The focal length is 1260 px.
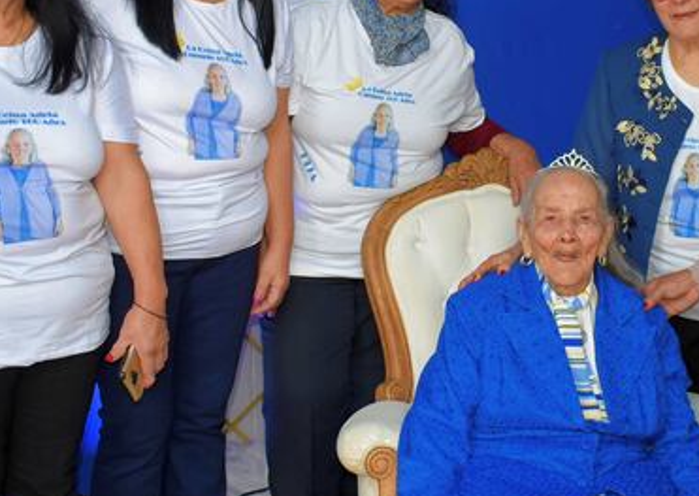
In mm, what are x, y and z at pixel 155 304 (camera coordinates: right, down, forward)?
(-305, 88, 2019)

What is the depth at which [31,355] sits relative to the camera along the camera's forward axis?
184 cm

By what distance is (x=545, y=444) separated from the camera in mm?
1902

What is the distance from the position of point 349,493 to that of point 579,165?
888 mm

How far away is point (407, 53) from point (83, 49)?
71cm

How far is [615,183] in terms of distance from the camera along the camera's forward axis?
2211 mm

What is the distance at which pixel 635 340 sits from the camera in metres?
1.97

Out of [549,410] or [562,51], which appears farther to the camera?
[562,51]

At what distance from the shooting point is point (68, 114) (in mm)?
1830

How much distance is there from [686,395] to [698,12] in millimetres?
646

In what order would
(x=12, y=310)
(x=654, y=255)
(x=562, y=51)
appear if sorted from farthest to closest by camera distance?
(x=562, y=51), (x=654, y=255), (x=12, y=310)

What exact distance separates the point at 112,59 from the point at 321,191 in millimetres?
577

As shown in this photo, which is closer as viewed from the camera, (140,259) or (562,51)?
(140,259)

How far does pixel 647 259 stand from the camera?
2191 millimetres

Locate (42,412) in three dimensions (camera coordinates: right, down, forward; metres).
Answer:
(-0.45, 0.24, 1.90)

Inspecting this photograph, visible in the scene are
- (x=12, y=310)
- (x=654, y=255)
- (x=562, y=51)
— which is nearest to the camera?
(x=12, y=310)

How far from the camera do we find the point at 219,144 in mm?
2084

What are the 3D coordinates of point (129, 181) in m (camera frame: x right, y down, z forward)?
(-0.33, -0.10, 1.94)

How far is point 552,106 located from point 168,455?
1572mm

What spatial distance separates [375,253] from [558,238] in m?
0.45

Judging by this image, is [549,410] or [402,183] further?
[402,183]

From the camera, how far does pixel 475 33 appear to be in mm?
3276

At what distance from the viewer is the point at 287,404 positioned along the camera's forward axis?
2443mm
